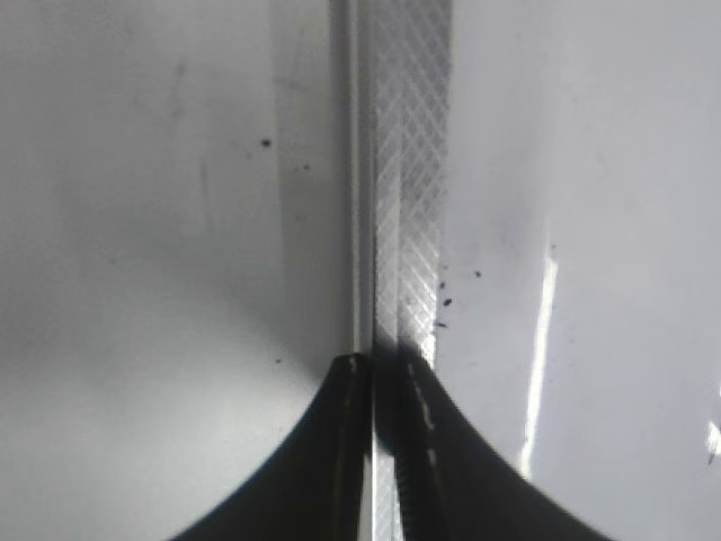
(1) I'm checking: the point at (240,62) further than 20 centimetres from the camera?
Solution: no
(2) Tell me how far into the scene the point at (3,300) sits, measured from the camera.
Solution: That's 10.4 centimetres.
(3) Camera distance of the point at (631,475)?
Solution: Looks like 15.9 centimetres.
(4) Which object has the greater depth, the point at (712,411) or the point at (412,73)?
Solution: The point at (712,411) is more distant.
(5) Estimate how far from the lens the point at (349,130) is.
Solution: About 11.0 centimetres from the camera.
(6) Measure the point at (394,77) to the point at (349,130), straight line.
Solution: Somewhere around 1.4 centimetres.
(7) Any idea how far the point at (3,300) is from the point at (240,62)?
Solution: Just about 6.2 centimetres.
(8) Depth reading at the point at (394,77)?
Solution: Somewhere near 10.2 centimetres.
